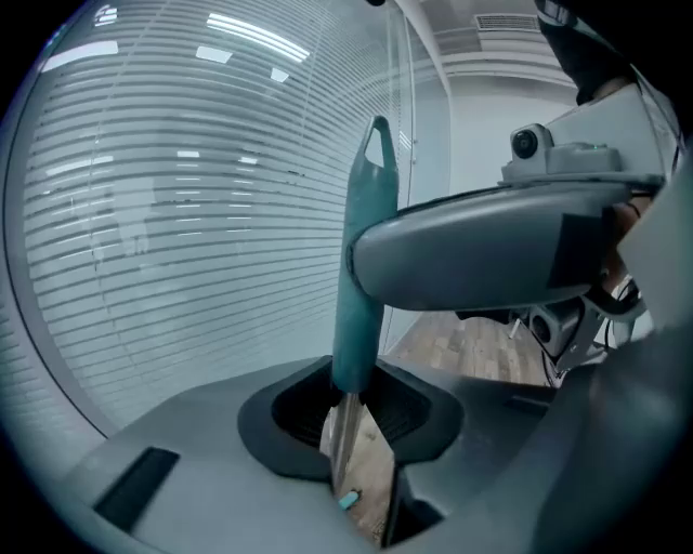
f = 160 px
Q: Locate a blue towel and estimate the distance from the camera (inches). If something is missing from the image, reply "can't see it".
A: can't see it
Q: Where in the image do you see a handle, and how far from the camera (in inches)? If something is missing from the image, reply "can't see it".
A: x=362, y=319, 3.2 inches
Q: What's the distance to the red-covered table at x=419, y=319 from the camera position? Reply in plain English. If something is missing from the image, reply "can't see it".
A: can't see it
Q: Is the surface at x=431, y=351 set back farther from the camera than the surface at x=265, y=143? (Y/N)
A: Y
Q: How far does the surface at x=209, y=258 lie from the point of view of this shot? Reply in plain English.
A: I'd say 8.9 inches.
